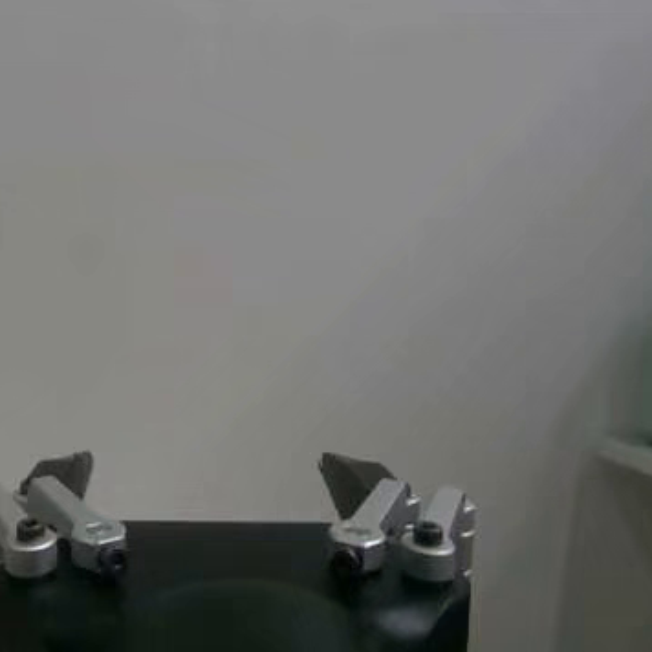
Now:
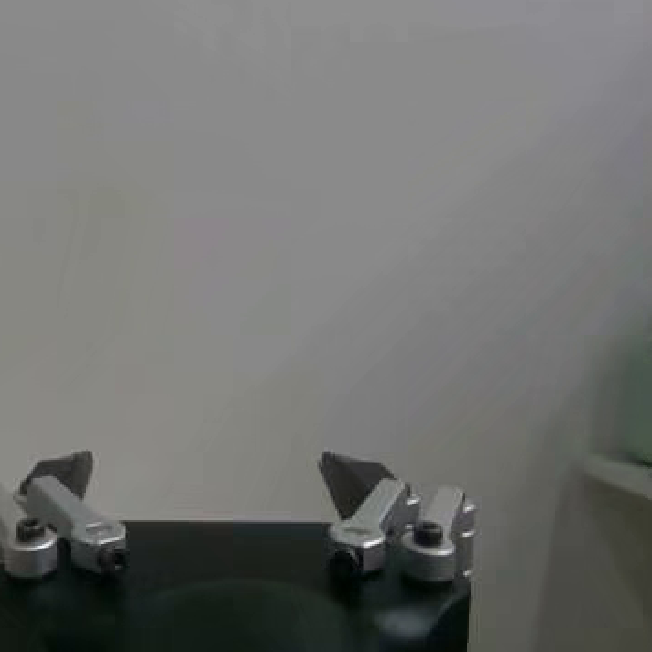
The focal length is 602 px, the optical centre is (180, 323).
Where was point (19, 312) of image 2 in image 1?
[30, 322]
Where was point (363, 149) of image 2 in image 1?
[366, 144]
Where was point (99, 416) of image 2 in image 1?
[114, 422]
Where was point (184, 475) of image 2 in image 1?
[201, 477]
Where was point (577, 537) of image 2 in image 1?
[598, 523]
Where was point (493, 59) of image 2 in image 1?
[493, 48]
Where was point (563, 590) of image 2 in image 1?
[586, 577]
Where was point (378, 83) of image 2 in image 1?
[377, 78]
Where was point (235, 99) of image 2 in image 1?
[235, 101]
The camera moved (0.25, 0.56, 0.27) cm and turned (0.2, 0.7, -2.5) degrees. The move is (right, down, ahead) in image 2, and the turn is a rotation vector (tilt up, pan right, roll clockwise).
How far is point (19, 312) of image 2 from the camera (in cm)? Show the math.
Same point in image 1: (30, 322)
Lens distortion: small
Corrected for the turn = (30, 322) rotated by (-0.2, -0.7, 2.5) degrees = (22, 317)
Shift in y = 317 - 312 = 5 px, too small to triangulate
Estimated depth: about 64.4 cm
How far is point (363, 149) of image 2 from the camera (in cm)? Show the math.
Same point in image 1: (366, 144)
Lens distortion: small
Corrected for the turn = (366, 144) rotated by (-0.2, -0.7, 2.5) degrees = (365, 155)
Shift in y = 155 - 149 = 6 px, too small to triangulate
Estimated depth: about 61.1 cm
